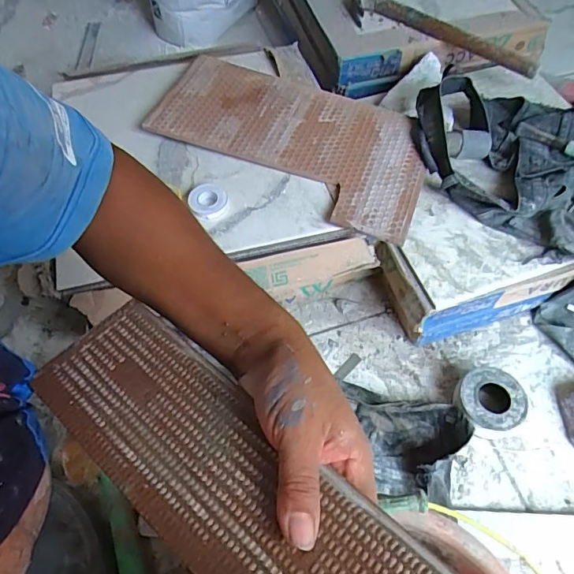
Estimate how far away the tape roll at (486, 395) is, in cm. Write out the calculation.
Edge pixels: (453, 400), (528, 400)
True span ~ 9.9 cm
Span in the image = 528 - 453 = 75 px
Focal length ~ 470 px
Distance from the camera = focal length * true span / span in the image = 470 * 9.9 / 75 = 62.0 cm
